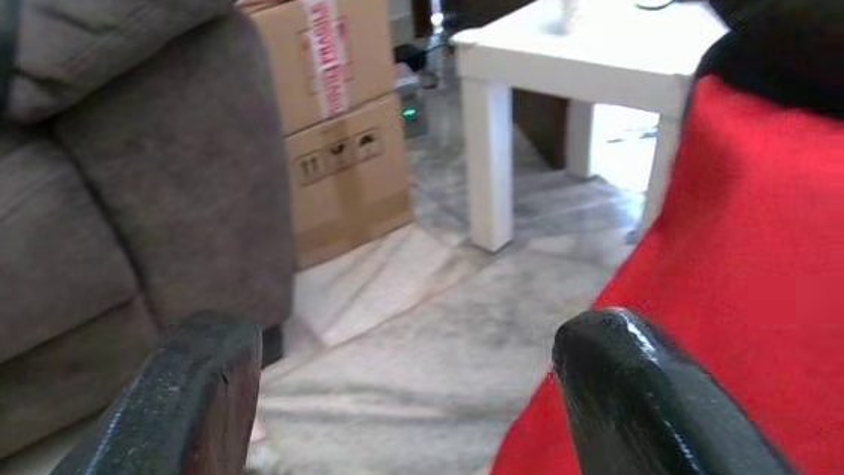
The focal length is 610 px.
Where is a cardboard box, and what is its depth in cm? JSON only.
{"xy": [350, 165], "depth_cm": 95.7}
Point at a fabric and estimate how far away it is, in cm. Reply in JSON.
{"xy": [734, 270], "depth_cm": 28.0}
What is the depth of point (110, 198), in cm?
61.3
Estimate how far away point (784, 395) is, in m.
0.254
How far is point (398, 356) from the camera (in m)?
0.839
